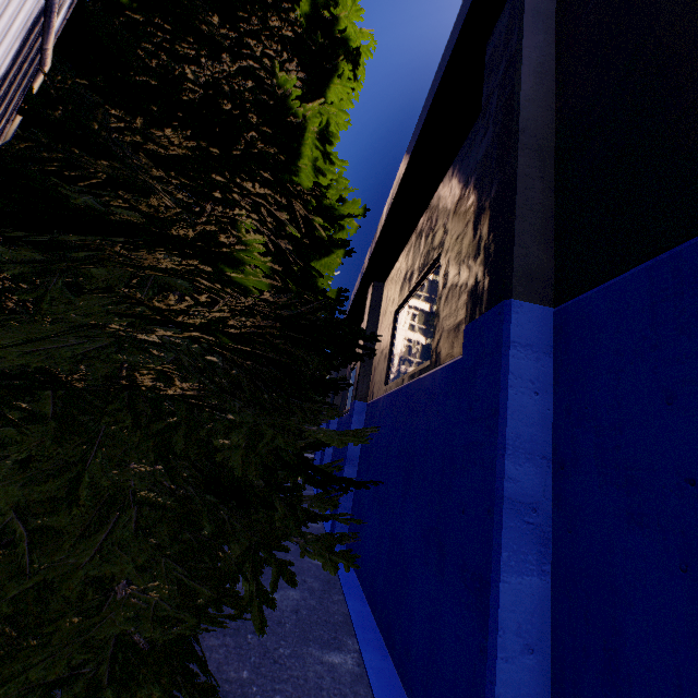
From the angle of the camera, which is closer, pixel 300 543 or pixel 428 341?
pixel 300 543

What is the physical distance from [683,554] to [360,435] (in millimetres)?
2977

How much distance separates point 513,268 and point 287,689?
6.32 m

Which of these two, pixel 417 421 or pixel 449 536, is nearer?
pixel 449 536

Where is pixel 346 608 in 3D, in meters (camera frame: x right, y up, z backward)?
(-0.06, -5.72, -7.70)

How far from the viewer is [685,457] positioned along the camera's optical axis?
6.84 feet

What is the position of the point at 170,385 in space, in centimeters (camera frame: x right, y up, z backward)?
(-134, -28, -263)

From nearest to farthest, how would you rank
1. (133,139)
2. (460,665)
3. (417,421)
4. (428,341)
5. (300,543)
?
(460,665) → (133,139) → (300,543) → (417,421) → (428,341)

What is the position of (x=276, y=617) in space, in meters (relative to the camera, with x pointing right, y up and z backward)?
(-1.41, -5.23, -6.79)

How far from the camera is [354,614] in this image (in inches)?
290

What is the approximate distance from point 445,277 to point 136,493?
20.3 ft

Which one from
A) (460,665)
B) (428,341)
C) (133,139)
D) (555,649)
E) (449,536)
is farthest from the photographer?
(428,341)

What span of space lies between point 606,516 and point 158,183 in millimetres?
6025

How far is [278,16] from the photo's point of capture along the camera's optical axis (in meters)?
5.72

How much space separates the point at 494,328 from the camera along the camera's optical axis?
364cm

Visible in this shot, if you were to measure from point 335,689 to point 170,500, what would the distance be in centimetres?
377

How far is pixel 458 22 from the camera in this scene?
5828mm

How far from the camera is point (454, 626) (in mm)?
3299

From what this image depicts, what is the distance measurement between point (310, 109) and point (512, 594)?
215 inches

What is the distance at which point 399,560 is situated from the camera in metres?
6.50

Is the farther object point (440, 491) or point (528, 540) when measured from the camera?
point (440, 491)

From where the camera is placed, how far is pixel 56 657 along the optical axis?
2098 millimetres

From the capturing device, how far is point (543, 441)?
10.5 ft
